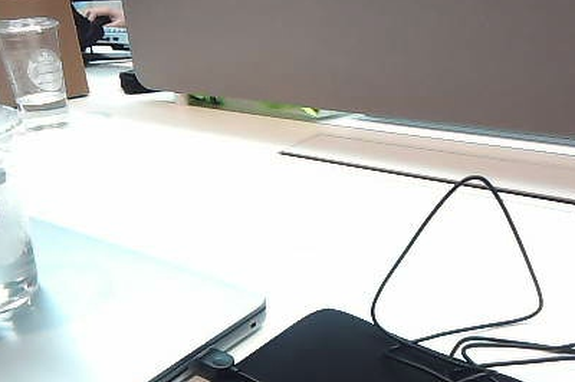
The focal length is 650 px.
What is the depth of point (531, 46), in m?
0.675
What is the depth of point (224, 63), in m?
0.952
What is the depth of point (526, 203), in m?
0.598
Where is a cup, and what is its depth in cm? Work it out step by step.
Location: (26, 40)
Endpoints: (8, 75), (62, 69)
Apparent span = √((62 - 8)² + (75 - 69)²) = 54 px
Real span ≈ 7.5 cm
Depth = focal length · real span / apparent span = 650 · 7.5 / 54 = 90.3 cm
